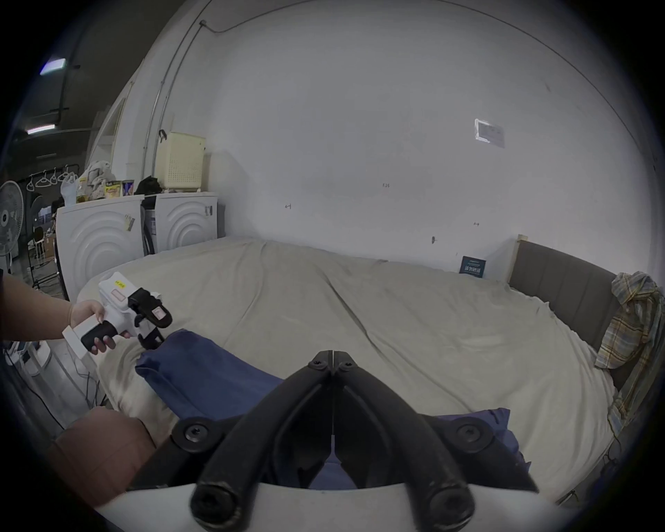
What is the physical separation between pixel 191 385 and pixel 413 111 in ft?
5.050

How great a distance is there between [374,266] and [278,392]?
935mm

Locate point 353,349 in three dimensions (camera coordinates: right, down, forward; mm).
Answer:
(44, 177, 394)

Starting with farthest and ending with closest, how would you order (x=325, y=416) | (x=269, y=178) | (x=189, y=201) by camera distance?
(x=269, y=178), (x=189, y=201), (x=325, y=416)

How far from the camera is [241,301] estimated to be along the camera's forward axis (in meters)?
0.517

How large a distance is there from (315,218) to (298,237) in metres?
0.182

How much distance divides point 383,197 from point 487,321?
2.939 ft

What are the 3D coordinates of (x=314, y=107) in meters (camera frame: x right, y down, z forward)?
(-0.122, -1.104, 1.075)

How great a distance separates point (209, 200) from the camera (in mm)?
1241

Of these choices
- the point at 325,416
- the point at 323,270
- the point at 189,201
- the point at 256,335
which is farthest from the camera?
the point at 189,201

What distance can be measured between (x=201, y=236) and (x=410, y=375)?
59.37 inches

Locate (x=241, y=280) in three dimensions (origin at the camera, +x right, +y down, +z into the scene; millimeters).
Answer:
(-318, 49, 641)

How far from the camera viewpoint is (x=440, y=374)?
1.056 feet

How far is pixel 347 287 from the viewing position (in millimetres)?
683

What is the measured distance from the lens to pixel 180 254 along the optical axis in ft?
2.751

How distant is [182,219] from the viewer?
1039 millimetres

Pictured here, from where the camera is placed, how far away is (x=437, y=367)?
1.121 ft

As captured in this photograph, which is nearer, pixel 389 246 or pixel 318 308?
pixel 318 308

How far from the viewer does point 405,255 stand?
3.869 ft

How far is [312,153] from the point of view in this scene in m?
1.175

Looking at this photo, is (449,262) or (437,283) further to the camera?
(449,262)

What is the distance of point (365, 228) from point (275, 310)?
2.859ft
